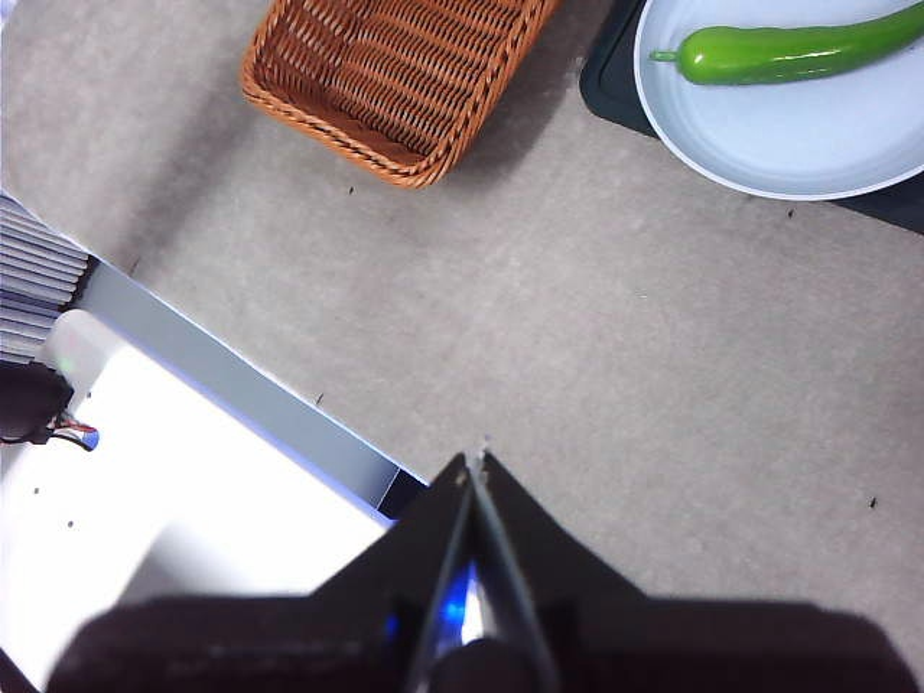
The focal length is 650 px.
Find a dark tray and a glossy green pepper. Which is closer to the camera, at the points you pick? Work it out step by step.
Dark tray: at (608, 78), depth: about 43.2 cm
Glossy green pepper: at (716, 54), depth: about 37.5 cm
Depths: 37.5 < 43.2
Answer: glossy green pepper
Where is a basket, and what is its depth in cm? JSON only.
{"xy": [396, 83], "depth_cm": 48.1}
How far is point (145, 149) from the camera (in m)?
0.58
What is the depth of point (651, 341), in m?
0.40
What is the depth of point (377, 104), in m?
0.48
